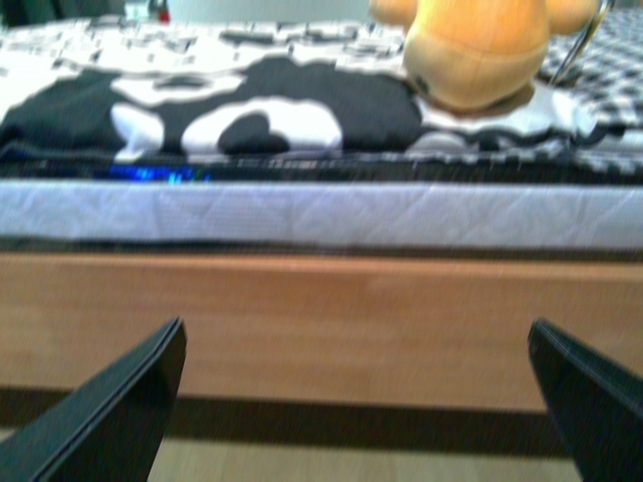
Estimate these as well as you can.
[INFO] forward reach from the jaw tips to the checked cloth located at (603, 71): 311 millimetres
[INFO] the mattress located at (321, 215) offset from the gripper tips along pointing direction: 209 millimetres
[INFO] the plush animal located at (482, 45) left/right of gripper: Right
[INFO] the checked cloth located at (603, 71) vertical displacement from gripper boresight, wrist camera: Up: 28 millimetres
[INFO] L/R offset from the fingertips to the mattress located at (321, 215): Left: 8 millimetres
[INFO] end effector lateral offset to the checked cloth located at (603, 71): Right: 243 millimetres
